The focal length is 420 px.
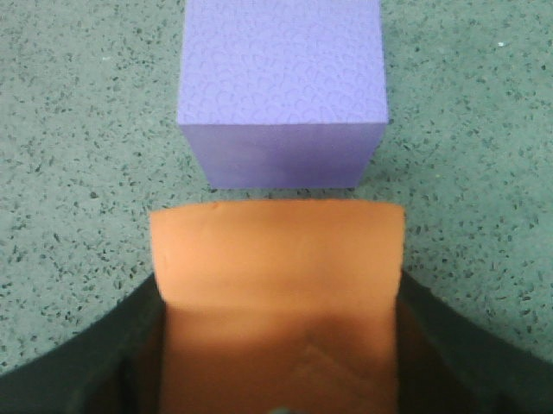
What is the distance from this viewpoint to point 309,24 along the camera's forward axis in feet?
0.428

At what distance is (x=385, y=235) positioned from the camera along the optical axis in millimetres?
92

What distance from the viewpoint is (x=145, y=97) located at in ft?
0.630

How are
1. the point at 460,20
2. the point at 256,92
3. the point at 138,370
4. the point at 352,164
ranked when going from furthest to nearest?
the point at 460,20 > the point at 352,164 > the point at 256,92 > the point at 138,370

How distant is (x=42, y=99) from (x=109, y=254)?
0.081 metres

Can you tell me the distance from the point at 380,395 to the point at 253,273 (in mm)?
37

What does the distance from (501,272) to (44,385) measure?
156mm

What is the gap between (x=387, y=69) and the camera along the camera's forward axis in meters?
0.193

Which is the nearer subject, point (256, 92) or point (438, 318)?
point (438, 318)

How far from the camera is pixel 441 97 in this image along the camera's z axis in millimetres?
187

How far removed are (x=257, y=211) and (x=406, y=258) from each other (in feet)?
0.319

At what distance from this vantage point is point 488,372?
0.067m

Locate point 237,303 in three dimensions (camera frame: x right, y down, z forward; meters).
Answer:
(-0.008, 0.024, 0.087)

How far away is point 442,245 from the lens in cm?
16.6

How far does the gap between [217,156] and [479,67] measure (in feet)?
0.421

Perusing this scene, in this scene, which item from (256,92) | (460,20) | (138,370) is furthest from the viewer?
(460,20)

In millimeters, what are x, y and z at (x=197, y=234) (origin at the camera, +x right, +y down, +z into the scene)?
(-17, 10, 89)

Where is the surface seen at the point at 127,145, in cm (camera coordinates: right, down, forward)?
(-6.5, -1.8, 18.5)

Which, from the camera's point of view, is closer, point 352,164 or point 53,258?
point 352,164

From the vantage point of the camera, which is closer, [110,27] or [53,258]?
[53,258]

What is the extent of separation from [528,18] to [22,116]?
235 mm

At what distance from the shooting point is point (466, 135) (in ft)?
0.594

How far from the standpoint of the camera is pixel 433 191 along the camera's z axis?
173 mm
